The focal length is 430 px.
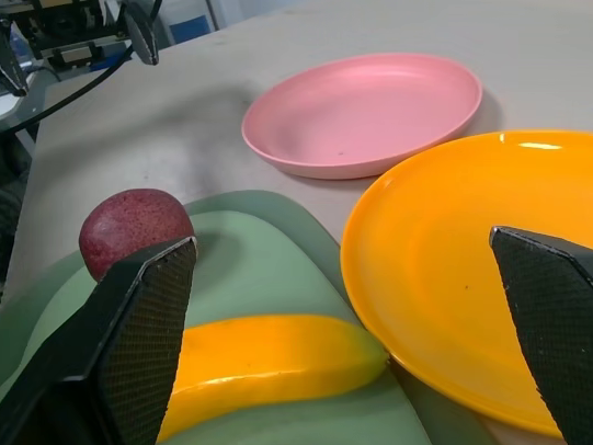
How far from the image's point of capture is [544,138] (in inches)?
10.32

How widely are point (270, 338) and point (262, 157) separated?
17.6cm

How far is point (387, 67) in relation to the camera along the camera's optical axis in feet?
1.343

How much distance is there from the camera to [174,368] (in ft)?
0.282

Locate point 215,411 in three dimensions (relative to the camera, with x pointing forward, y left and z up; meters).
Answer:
(0.174, 0.033, -0.076)

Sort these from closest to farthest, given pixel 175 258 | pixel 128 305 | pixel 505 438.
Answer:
pixel 128 305 → pixel 175 258 → pixel 505 438

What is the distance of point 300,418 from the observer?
7.09 inches

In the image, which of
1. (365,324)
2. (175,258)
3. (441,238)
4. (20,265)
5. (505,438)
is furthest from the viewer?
(20,265)

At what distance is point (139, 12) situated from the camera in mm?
307

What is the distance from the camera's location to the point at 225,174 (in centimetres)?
35.3

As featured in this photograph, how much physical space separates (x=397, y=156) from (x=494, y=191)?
0.206ft

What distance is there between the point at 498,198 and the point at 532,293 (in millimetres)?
187

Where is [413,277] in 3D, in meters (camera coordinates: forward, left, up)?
(0.223, -0.061, -0.029)

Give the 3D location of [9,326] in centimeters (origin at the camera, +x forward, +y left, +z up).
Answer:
(26.4, 17.6, -6.3)

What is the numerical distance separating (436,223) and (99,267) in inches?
7.49

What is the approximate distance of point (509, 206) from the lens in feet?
0.811

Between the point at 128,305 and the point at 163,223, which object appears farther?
the point at 163,223

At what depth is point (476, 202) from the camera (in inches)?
10.06

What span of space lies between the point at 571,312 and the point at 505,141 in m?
0.227

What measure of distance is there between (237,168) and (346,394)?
0.725ft

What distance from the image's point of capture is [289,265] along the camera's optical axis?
0.249m

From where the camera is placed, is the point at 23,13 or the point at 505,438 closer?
the point at 505,438

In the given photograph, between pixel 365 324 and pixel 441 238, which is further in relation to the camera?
pixel 441 238
